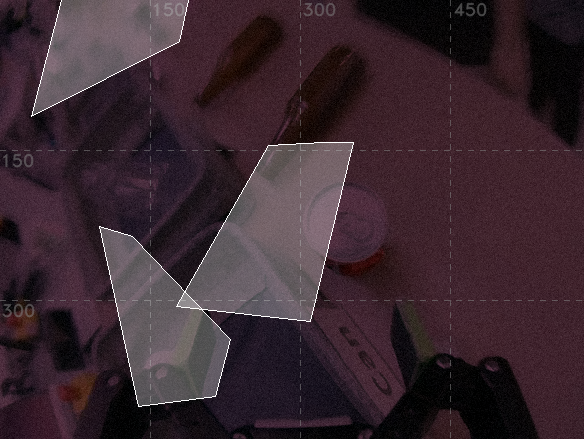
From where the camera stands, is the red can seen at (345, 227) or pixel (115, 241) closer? Pretty sure it's the red can seen at (345, 227).
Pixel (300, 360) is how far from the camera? Maybe 11.4 inches.
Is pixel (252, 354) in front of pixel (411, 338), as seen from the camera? no
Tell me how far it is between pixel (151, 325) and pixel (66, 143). It's about 17.7 inches.
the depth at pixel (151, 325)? 13.1 inches or so.
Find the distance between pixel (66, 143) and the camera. Estimated at 21.1 inches.
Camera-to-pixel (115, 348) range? The depth is 12.1 inches.
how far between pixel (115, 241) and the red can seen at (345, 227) They're about 15.1 inches apart.
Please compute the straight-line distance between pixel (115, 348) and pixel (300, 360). About 7.8 inches, straight-line.
